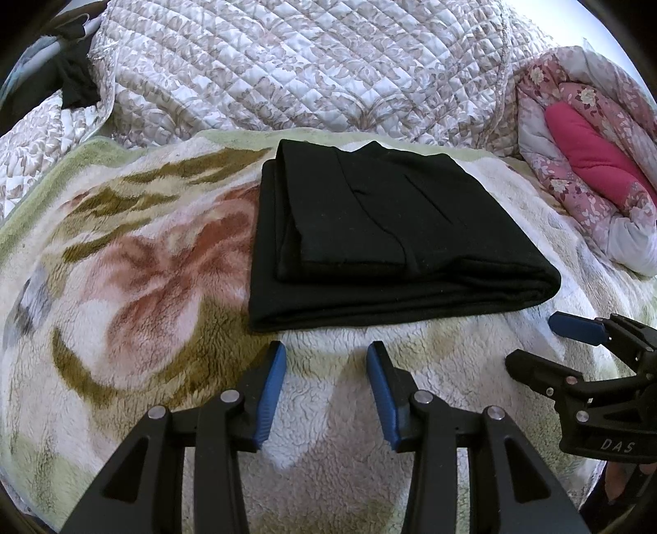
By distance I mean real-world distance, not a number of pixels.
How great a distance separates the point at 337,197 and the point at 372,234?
51 mm

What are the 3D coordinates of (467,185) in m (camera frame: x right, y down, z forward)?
(0.143, -0.097, 0.208)

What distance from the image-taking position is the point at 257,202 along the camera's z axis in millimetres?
197

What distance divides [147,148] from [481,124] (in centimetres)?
64.3

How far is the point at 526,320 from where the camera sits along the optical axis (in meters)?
0.140

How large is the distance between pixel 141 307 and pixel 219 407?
0.388 feet

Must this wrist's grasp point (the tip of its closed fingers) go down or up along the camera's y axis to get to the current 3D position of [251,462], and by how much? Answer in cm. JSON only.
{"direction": "down", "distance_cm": 4.1}

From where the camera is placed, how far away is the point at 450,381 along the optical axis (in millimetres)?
110

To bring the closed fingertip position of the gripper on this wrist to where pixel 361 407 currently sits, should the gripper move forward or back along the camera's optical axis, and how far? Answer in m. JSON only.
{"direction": "back", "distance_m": 0.027}

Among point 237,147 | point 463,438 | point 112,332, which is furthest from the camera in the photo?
point 237,147

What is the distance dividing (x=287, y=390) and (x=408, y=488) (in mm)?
73

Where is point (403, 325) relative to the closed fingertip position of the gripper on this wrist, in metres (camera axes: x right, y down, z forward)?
(0.043, -0.011, 0.001)

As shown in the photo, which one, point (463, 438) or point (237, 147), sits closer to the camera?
point (463, 438)

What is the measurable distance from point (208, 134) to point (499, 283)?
379 millimetres

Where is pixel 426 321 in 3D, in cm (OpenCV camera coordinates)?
(5.8, 2.2, 13.3)

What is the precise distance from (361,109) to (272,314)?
0.390 m

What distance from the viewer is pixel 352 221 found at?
14.2 centimetres

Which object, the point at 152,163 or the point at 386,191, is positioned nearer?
the point at 386,191

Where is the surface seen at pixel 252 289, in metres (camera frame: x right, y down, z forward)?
(-0.036, 0.004, 0.123)

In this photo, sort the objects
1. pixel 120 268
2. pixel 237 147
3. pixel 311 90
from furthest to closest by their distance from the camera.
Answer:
pixel 311 90 → pixel 237 147 → pixel 120 268

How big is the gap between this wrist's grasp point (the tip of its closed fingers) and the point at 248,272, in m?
0.062

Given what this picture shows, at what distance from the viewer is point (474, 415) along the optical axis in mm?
67

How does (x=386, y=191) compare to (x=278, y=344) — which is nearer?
(x=278, y=344)

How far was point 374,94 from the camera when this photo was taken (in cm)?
32.9

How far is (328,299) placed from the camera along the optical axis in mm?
119

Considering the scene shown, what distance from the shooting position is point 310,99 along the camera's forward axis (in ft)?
1.080

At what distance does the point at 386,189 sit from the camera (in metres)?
0.186
